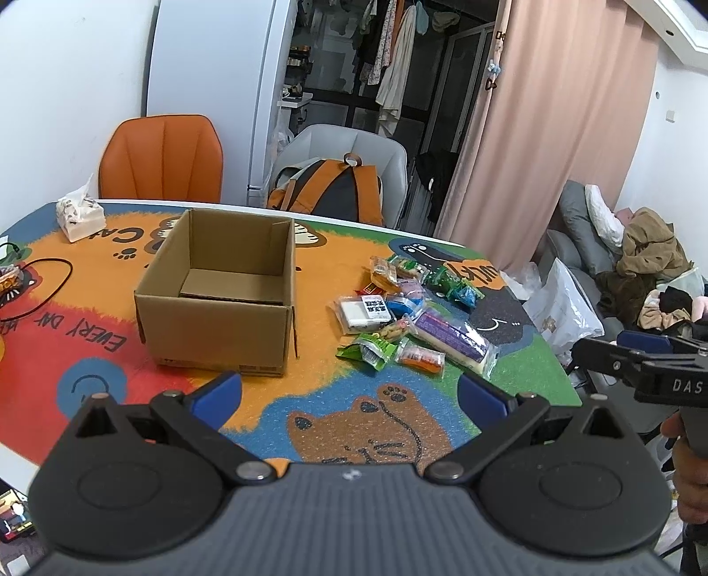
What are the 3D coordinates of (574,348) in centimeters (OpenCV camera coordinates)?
(14.3, 3.3, 17.5)

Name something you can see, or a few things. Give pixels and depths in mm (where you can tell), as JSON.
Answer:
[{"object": "cartoon-printed mat", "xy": [318, 368], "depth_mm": 366}, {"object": "black cable", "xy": [71, 269]}, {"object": "cardboard box", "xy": [221, 305], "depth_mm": 272}, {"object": "tissue pack", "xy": [79, 216], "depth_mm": 448}]

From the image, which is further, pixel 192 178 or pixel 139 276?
pixel 192 178

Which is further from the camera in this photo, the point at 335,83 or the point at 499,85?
the point at 335,83

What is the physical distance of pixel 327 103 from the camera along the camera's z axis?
2.898m

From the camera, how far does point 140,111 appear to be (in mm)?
959

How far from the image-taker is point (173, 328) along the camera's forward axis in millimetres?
276

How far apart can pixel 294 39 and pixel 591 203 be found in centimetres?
300.0

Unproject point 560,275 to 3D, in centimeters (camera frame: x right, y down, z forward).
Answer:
(100.6, -9.9, 135.6)

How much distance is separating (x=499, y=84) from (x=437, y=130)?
1631 mm

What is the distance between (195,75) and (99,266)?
0.943 metres

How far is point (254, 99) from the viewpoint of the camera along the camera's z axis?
3.392ft

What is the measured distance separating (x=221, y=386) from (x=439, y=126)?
333.7 cm

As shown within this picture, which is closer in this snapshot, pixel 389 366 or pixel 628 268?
pixel 389 366

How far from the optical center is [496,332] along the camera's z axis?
494mm

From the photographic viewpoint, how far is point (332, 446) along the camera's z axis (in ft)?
0.945

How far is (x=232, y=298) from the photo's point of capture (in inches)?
16.62

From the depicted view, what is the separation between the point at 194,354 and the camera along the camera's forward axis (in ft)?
0.975
